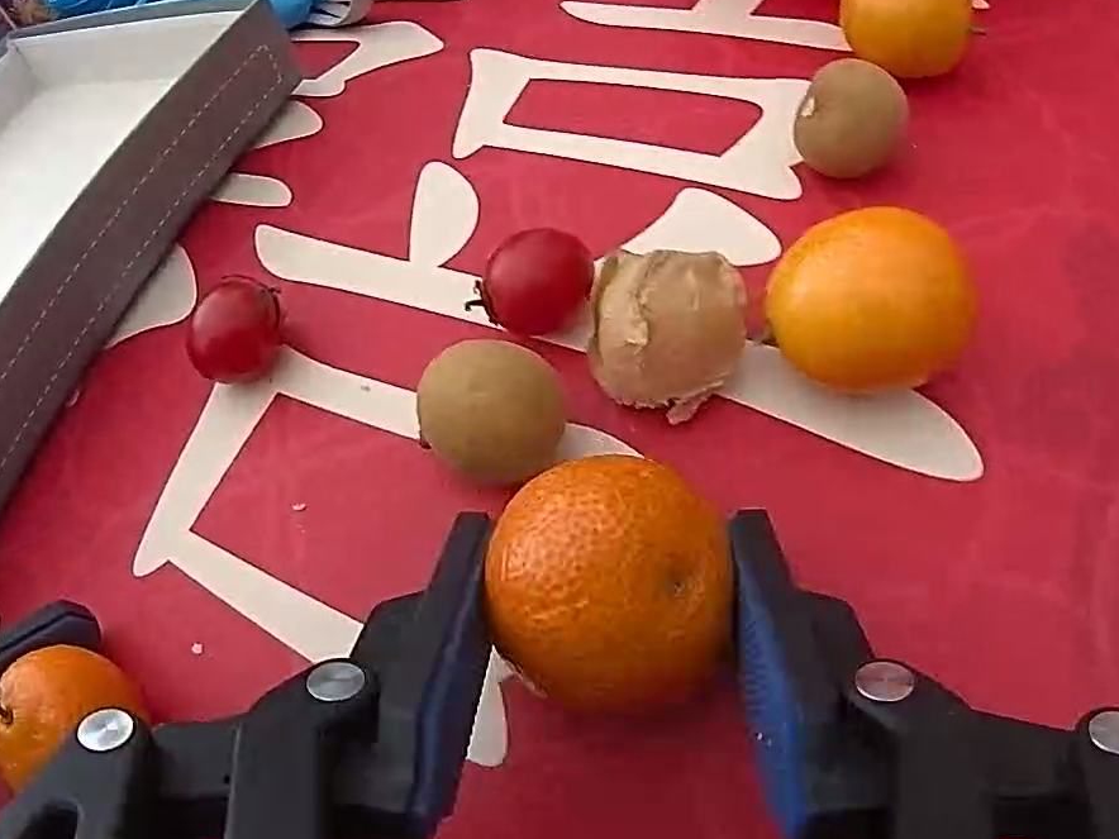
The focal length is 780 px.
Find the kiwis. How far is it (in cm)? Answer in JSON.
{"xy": [491, 411], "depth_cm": 13.0}
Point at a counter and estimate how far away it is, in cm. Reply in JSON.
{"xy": [1112, 253], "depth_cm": 15.1}
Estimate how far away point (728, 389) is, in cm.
14.8
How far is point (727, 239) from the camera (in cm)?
17.1
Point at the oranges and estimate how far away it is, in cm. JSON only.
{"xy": [612, 582], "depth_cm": 9.5}
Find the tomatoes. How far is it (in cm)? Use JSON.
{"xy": [536, 281], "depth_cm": 15.1}
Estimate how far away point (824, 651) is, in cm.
8.6
